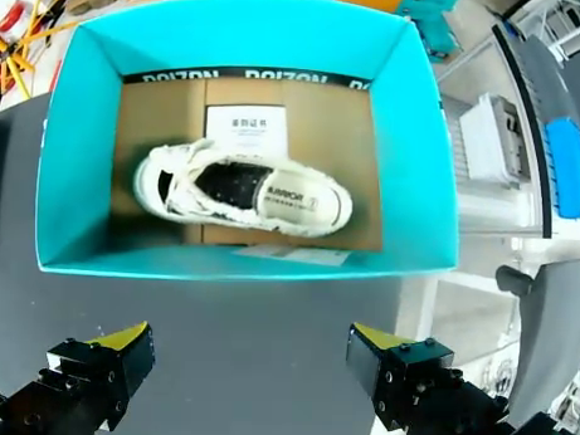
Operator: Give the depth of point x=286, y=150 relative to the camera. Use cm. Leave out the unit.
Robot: 35.9
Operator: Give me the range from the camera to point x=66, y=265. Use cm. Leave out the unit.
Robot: 18.0
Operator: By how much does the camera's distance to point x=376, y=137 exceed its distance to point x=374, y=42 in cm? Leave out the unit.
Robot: 9.5
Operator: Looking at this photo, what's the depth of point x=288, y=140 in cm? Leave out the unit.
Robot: 35.9
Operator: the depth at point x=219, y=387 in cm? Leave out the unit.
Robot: 32.4
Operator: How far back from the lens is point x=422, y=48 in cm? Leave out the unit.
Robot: 23.5
